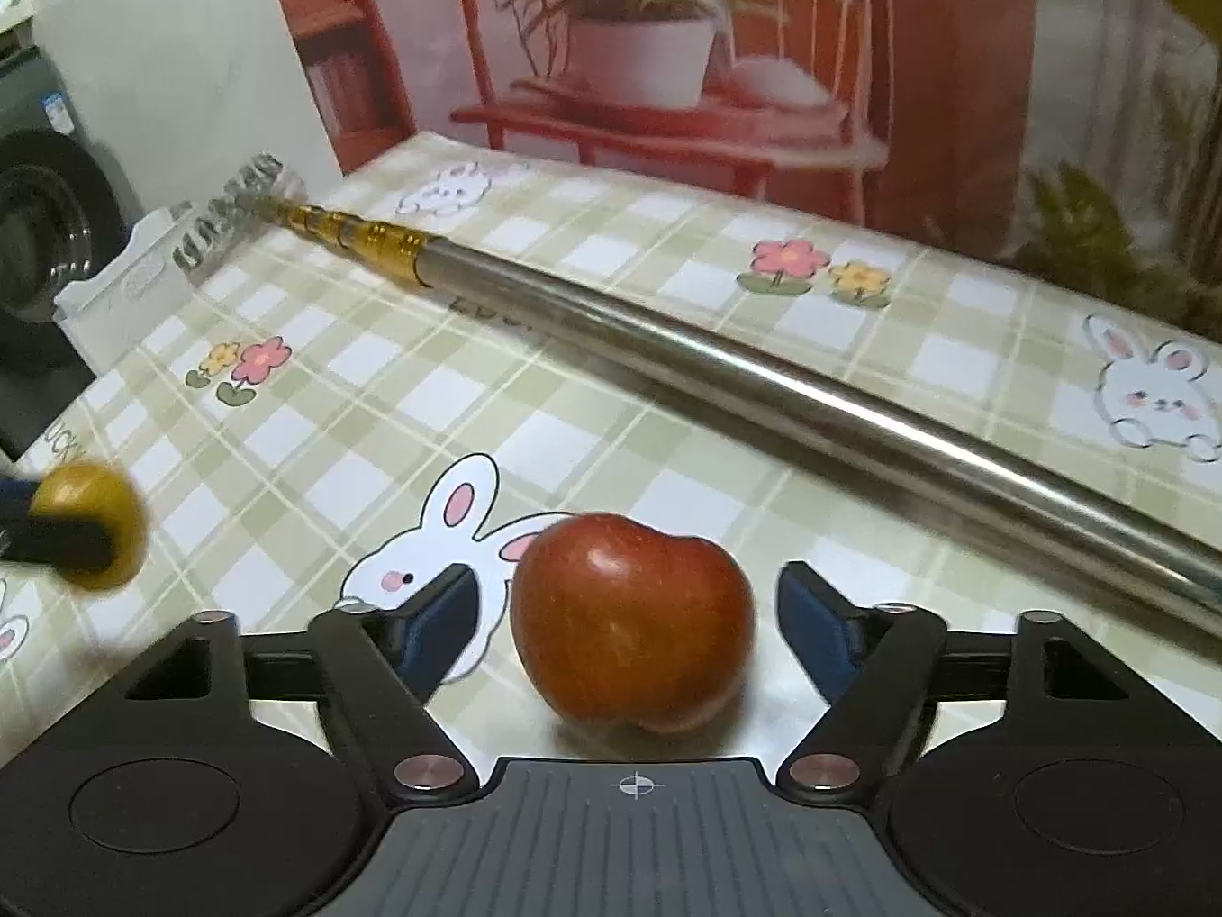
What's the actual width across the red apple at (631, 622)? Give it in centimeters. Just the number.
6.6
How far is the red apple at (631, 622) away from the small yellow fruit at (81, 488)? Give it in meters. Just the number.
0.176
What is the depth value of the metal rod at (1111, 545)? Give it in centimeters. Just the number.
17.4
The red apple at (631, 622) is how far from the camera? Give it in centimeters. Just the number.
16.4
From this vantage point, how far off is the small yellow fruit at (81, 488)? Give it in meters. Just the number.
0.160
